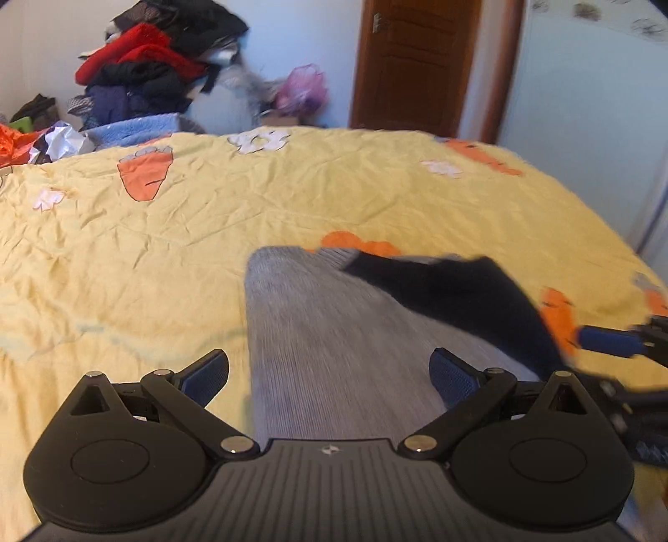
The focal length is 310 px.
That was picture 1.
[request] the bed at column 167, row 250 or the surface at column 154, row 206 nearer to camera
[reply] the bed at column 167, row 250
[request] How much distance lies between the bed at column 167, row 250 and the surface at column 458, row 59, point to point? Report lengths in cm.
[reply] 245.2 cm
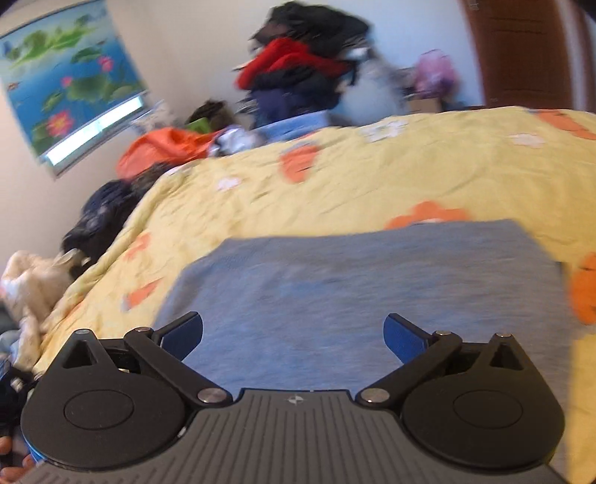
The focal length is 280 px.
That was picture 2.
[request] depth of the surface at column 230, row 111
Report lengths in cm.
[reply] 238.0 cm
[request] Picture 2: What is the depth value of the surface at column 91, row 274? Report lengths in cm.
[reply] 53.8 cm
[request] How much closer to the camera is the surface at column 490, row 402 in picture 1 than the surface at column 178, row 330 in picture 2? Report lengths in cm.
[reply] 2.9 cm
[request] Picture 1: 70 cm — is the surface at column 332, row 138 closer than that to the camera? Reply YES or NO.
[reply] YES
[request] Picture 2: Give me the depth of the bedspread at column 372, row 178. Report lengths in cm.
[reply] 39.8 cm
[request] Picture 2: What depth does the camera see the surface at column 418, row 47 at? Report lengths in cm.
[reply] 148.1 cm
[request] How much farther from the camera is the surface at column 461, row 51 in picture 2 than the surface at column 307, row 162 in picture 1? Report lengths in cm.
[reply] 94.6 cm
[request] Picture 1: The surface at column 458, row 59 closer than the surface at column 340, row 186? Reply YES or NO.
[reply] NO
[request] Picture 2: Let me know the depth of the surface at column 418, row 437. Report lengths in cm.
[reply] 4.1 cm
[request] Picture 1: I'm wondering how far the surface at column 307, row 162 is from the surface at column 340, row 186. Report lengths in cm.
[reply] 7.5 cm
